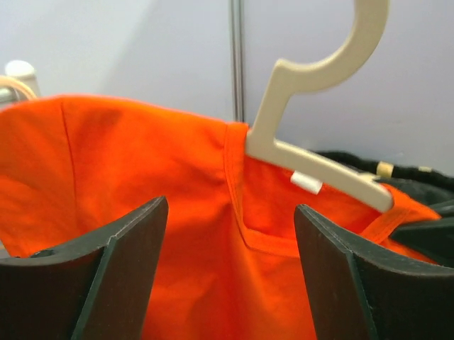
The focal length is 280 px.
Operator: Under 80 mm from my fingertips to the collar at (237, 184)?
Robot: yes
